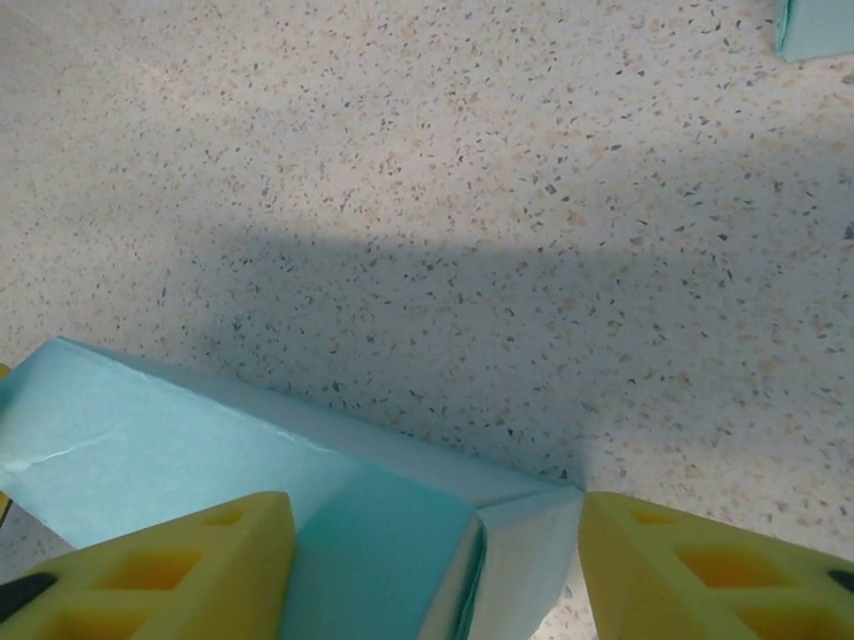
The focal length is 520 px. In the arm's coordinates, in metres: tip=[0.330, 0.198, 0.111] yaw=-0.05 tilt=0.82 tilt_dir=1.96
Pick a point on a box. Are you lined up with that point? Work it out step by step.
Box: pixel (266, 467)
Going straight down, the gripper lands at: (436, 519)
Error right in the image ~ -0.036 m
Error up in the image ~ 0.009 m
Image right, in the arm's axes = (cos(yaw), sin(yaw)) = (cos(-0.05), sin(-0.05)) = (0.999, -0.050)
Image up, in the arm's axes = (-sin(yaw), cos(yaw)) = (0.050, 0.999)
Move = error right * image right + error up * image up = -0.036 * (0.999, -0.050) + 0.009 * (0.050, 0.999) = (-0.036, 0.011) m
Target = tip + move = (0.330, 0.198) + (-0.036, 0.011) = (0.294, 0.209) m
Length of the move = sqrt((-0.036)**2 + 0.011**2) = 0.038 m
Lined up (within 0.02 m)? 0.038 >= 0.02, so no
